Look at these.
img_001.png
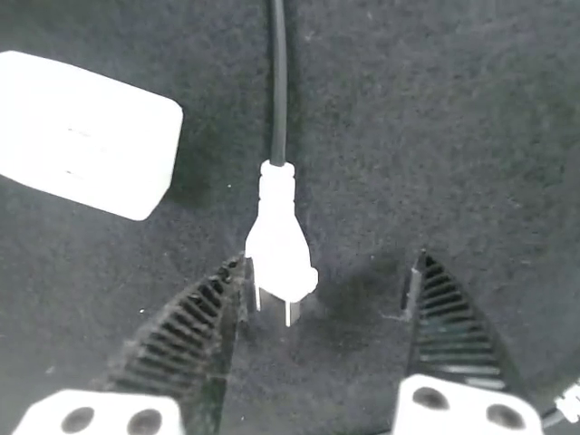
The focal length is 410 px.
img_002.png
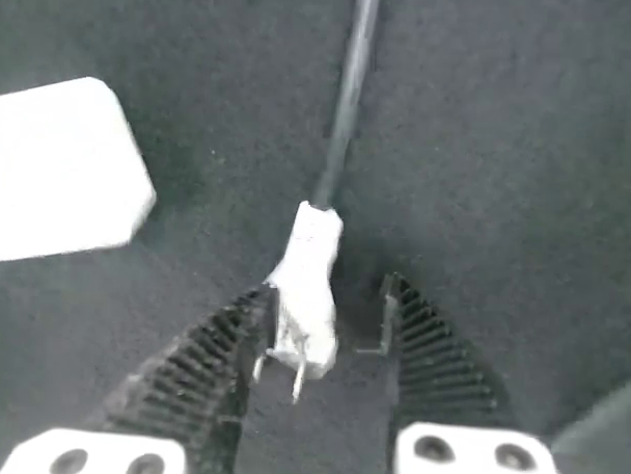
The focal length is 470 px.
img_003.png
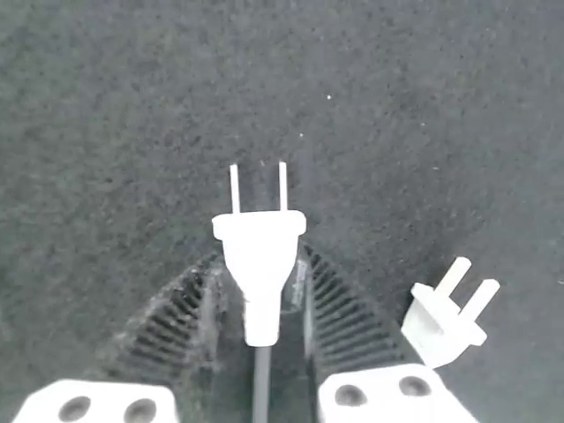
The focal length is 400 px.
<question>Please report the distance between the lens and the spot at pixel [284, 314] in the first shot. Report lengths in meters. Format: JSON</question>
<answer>{"estimate_m": 0.15}</answer>
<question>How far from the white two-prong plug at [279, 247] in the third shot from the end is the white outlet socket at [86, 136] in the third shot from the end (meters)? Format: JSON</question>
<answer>{"estimate_m": 0.06}</answer>
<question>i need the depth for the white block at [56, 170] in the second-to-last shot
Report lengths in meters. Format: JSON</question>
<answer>{"estimate_m": 0.09}</answer>
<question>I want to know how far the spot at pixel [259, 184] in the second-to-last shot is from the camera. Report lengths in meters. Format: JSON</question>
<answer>{"estimate_m": 0.11}</answer>
